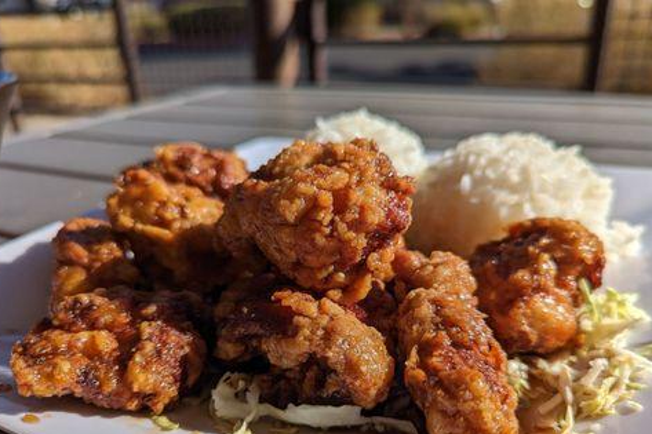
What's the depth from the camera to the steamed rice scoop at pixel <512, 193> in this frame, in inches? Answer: Approx. 13.5 in.
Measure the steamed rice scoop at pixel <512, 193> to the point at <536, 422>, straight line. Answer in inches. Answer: Approx. 4.6 in.
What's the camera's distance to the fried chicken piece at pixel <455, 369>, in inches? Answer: Approx. 9.3 in.
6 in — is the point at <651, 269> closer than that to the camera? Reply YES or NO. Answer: NO.
